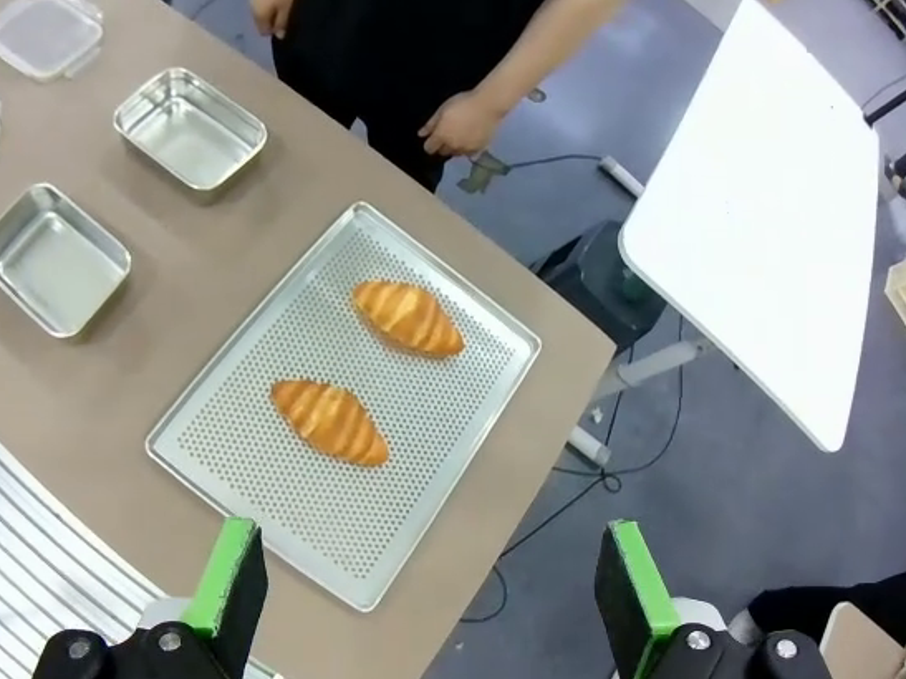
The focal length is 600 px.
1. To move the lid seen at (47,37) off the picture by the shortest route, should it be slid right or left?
left
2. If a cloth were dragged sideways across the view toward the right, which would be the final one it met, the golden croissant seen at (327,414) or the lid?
the golden croissant
